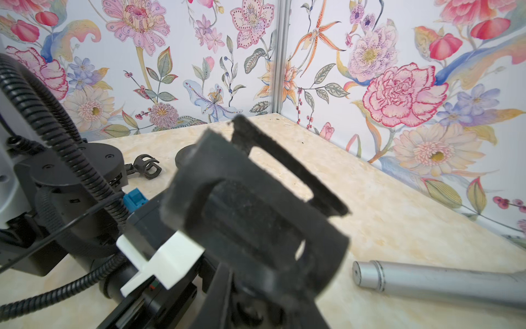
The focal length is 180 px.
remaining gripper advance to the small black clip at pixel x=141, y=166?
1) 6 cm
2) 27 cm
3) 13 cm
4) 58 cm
2
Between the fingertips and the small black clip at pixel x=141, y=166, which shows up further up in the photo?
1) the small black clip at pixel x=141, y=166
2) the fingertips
1
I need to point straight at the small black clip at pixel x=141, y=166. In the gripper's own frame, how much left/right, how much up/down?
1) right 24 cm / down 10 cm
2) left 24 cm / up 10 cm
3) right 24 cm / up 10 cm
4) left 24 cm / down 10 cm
4
